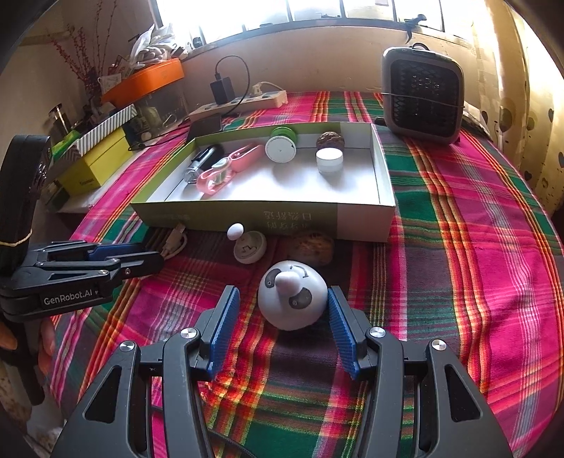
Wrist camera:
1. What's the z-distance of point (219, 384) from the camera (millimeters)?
101
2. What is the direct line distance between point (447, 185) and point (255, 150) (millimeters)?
219
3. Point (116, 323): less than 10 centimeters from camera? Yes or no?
no
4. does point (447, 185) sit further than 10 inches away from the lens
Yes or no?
no
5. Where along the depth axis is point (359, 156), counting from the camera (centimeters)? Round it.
22
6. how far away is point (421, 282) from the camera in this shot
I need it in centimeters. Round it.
12
